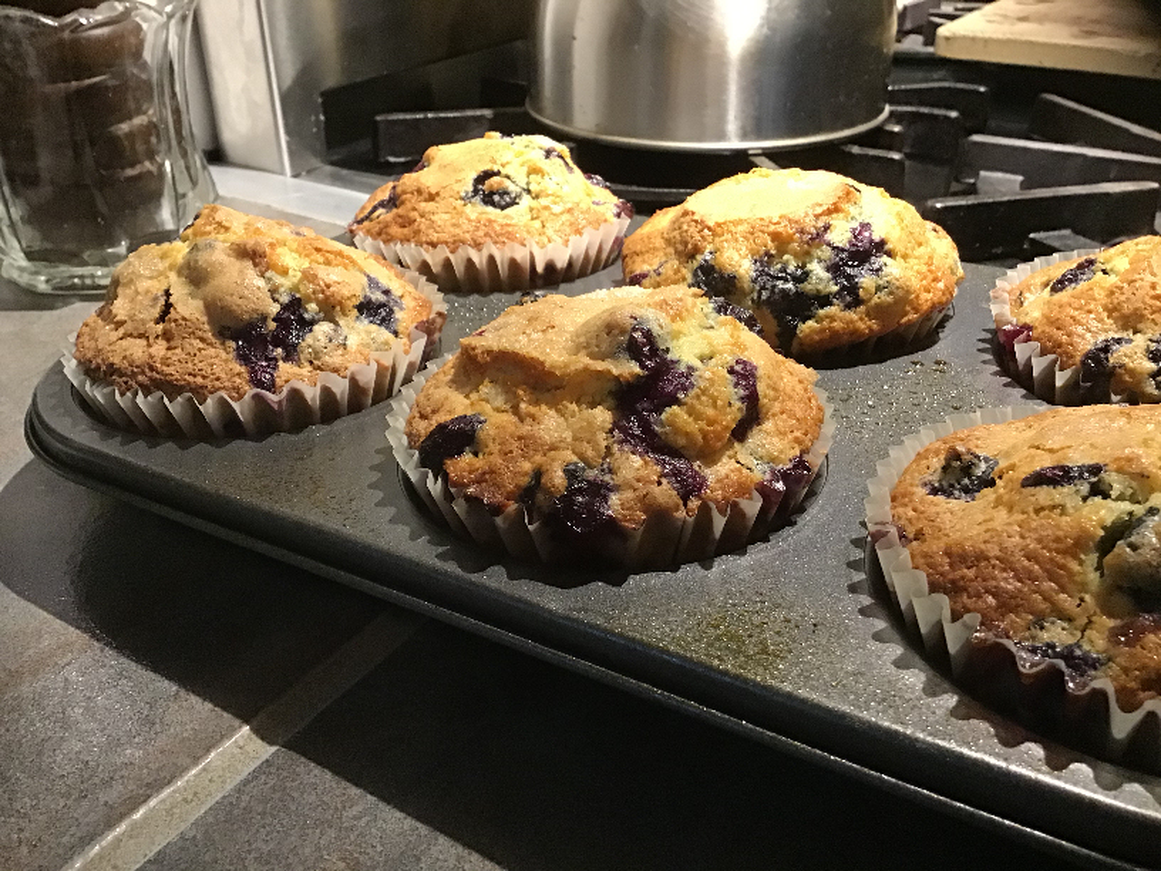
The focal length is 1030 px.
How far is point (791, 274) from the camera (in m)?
0.228
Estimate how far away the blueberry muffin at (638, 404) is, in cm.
18.2
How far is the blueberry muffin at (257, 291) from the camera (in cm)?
21.6
